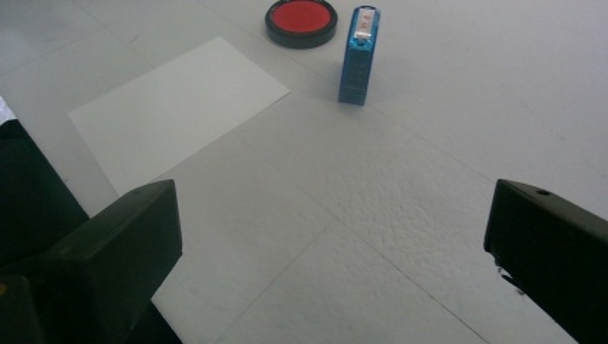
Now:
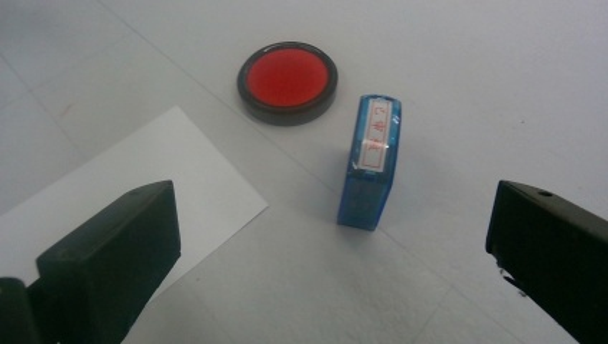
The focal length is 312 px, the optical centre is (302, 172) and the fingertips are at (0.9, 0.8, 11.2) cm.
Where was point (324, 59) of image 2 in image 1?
[328, 7]
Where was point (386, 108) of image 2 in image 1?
[370, 14]
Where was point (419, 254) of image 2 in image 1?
[394, 118]
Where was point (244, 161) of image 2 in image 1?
[271, 67]
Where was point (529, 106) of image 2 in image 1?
[472, 40]
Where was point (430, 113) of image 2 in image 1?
[403, 44]
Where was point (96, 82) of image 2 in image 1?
[156, 21]
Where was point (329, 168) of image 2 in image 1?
[331, 72]
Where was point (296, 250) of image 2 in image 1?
[310, 116]
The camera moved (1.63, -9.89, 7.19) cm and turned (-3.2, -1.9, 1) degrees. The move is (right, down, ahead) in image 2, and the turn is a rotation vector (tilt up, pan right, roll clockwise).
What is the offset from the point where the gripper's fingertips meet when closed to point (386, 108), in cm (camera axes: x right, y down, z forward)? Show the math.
Same point in image 1: (370, 14)
Lens distortion: small
Without the rotation = (370, 14) rotated by (3.2, 1.9, -1) degrees = (380, -11)
Shift in y = -11 - 108 = -119 px
Pixels from centre = -11 - 172 = -183 px
Depth = (focal length × move down - pixels from centre × move ahead) / shift = (312 × (-9.89) - (-183) × 7.19) / (-119) = (-3085.68 - (-1315.77)) / (-119) = -1769.91 / (-119) = 14.9 cm
Right of the camera = (x - centre x) × depth / focal length = (386 - 302) × 14.9 / 312 = 4.0 cm
Down from the camera = (y - centre y) × depth / focal length = (108 - 172) × 14.9 / 312 = -3.1 cm
Offset = (right, down, depth) - fingertips = (4.0, -3.1, 14.9) - (0.9, 0.8, 11.2) = (3.1, -3.9, 3.7) cm
Between the fingers? no
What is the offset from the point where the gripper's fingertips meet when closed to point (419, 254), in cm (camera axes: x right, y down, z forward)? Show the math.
Same point in image 1: (394, 118)
Lens distortion: small
Without the rotation = (394, 118) rotated by (3.2, 1.9, -1) degrees = (405, 97)
Shift in y = 97 - 254 = -157 px
Pixels from centre = 97 - 172 = -75 px
Depth = (focal length × move down - pixels from centre × move ahead) / shift = (312 × (-9.89) - (-75) × 7.19) / (-157) = (-3085.68 - (-539.25)) / (-157) = -2546.43 / (-157) = 16.2 cm
Right of the camera = (x - centre x) × depth / focal length = (419 - 302) × 16.2 / 312 = 6.1 cm
Down from the camera = (y - centre y) × depth / focal length = (254 - 172) × 16.2 / 312 = 4.3 cm
Offset = (right, down, depth) - fingertips = (6.1, 4.3, 16.2) - (0.9, 0.8, 11.2) = (5.2, 3.5, 5.0) cm
Between the fingers? no
